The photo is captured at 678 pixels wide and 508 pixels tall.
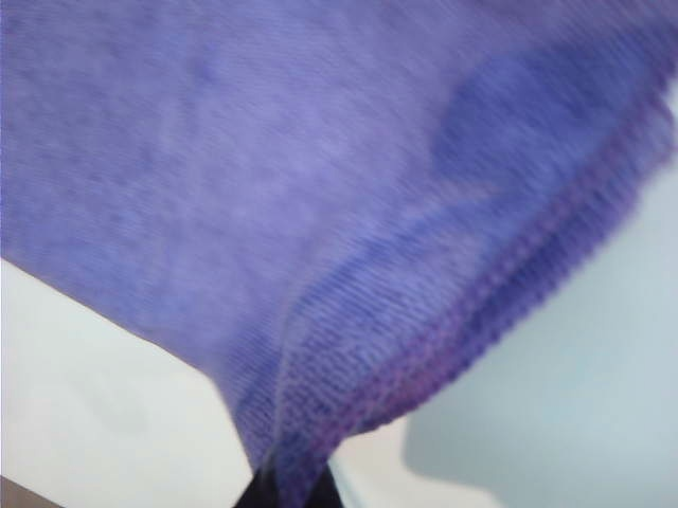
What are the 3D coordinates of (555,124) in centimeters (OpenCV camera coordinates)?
(6.0, -3.6, 13.7)

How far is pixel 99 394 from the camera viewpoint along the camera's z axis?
0.218 m

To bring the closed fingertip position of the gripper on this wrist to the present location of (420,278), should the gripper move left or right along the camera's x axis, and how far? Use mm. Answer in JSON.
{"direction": "right", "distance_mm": 31}

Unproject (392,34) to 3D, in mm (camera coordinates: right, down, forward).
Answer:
(15, -70, 154)

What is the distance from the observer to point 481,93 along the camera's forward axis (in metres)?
0.146

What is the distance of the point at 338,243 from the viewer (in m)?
0.163

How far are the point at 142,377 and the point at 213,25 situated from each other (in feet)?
0.478

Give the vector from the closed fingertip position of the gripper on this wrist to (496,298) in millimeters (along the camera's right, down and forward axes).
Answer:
(53, -24, 46)

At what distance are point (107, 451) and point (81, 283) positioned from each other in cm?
7.6

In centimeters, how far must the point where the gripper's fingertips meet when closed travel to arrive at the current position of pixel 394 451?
9.0

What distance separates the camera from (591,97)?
134 mm

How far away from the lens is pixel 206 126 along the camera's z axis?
18.1 centimetres

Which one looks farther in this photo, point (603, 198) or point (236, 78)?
point (236, 78)

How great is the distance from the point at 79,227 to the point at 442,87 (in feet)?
0.517

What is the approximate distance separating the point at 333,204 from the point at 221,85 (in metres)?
0.061

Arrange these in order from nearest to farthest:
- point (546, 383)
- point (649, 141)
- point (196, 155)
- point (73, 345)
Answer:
point (649, 141) → point (546, 383) → point (196, 155) → point (73, 345)

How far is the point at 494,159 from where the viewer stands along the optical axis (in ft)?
0.470

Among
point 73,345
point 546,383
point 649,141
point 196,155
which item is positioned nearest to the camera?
point 649,141

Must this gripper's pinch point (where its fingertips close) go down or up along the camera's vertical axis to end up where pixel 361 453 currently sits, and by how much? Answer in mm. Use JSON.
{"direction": "down", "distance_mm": 37}

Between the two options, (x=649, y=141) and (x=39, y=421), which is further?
(x=39, y=421)

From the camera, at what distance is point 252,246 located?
18.1 cm

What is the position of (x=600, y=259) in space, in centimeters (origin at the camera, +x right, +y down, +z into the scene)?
(7.7, 0.2, 14.6)

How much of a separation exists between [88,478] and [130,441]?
0.032 m

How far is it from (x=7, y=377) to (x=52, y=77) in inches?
5.74

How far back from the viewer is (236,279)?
184 millimetres

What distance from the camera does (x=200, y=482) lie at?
201 mm

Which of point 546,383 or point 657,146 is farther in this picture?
point 546,383
